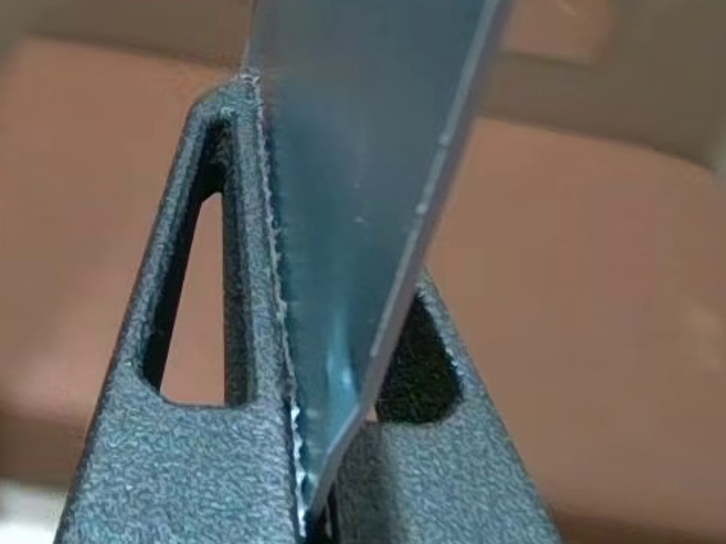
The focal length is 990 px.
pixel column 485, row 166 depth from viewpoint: 941 mm
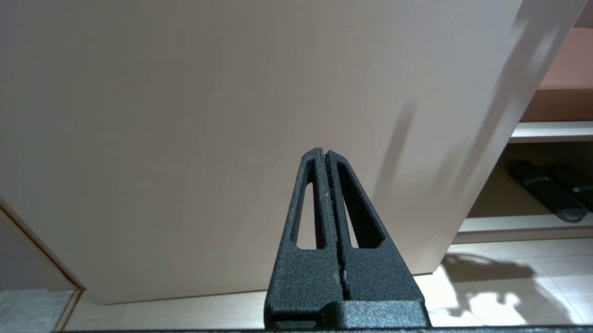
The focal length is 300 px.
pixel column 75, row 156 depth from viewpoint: 484 mm
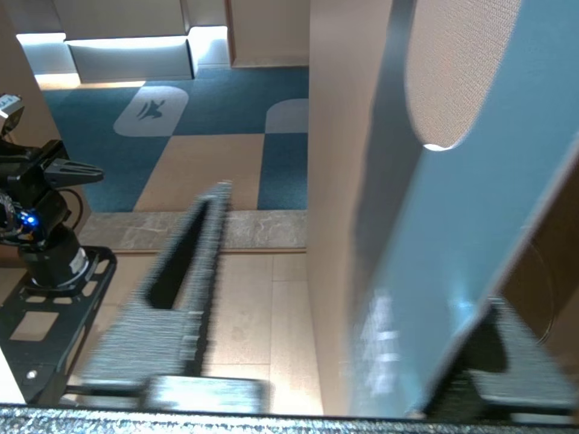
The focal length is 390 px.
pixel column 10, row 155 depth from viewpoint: 489 mm
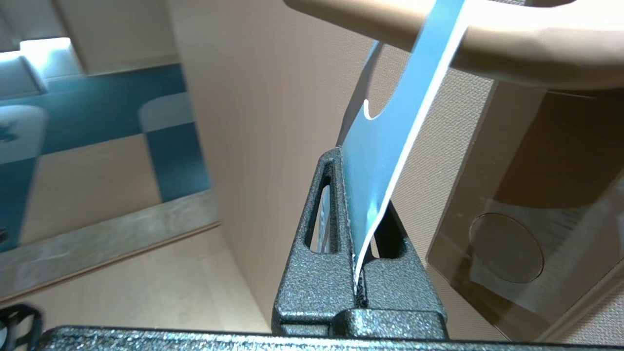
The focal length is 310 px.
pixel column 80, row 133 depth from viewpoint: 1853 mm
